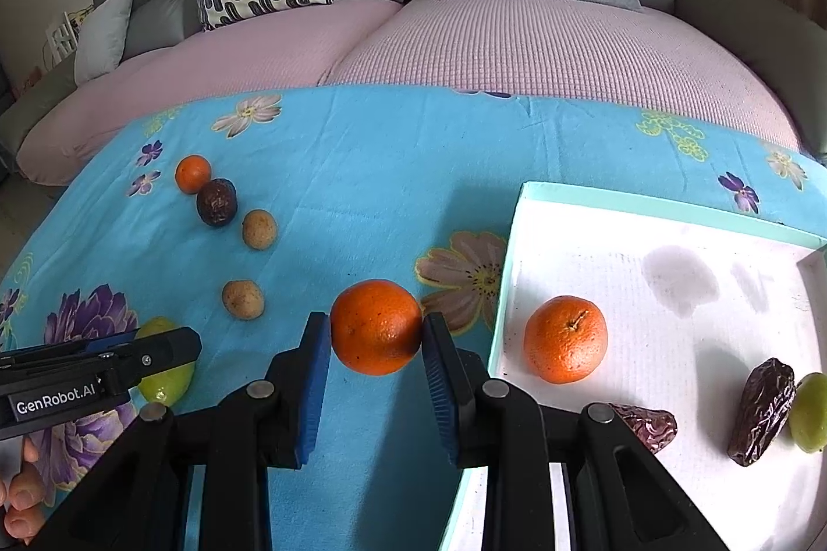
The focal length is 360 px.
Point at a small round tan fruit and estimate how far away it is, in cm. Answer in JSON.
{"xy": [243, 297], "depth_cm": 19.1}
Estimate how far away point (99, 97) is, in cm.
73.8
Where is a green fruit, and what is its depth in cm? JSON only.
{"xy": [169, 386], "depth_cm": 15.1}
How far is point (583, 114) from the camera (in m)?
0.261
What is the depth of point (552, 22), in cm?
40.0
